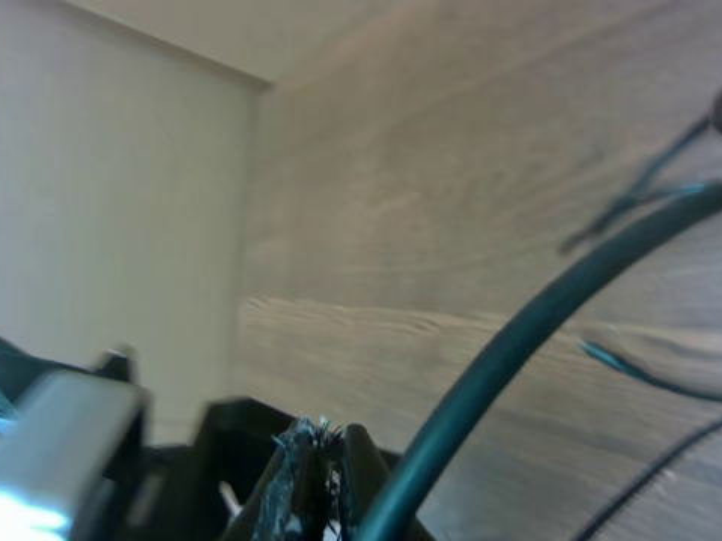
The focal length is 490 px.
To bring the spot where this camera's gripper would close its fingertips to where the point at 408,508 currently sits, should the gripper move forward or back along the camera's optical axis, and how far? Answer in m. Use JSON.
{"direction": "back", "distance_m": 0.033}

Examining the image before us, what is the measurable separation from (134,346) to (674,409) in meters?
0.742

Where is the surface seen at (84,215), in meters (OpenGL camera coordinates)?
(-0.436, 0.087, -0.748)

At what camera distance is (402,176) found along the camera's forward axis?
52.4cm

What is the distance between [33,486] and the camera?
90 mm

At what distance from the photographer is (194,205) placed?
0.846 metres

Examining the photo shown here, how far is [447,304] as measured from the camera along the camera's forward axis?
44.8 centimetres

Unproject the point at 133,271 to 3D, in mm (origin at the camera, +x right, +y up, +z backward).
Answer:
(-376, -1, -786)

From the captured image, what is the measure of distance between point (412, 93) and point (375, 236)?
159 millimetres

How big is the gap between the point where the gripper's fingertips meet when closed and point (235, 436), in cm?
10.1

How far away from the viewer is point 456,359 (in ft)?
1.415

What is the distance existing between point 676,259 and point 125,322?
751mm

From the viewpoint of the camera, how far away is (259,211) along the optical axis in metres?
0.839

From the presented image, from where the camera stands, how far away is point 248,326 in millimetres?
815

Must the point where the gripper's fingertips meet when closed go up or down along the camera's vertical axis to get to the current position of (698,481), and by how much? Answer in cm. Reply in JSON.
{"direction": "down", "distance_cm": 8.2}

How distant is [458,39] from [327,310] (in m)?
0.338

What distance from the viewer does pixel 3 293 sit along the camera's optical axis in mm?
685

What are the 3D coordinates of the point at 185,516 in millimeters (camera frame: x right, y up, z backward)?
(-54, -76, -148)

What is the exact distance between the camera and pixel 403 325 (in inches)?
19.41

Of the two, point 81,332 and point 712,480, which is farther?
point 81,332

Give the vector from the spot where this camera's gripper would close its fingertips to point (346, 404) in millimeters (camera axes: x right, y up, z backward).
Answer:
(-12, -119, -463)

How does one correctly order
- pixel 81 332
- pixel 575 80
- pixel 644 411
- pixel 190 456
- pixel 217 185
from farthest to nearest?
pixel 217 185 > pixel 81 332 > pixel 575 80 > pixel 644 411 > pixel 190 456

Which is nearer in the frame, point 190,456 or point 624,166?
point 190,456

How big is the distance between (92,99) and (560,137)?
0.712 m

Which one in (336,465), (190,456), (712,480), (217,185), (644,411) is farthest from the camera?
(217,185)

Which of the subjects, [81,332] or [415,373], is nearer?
[415,373]

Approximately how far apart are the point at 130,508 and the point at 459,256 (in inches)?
13.51
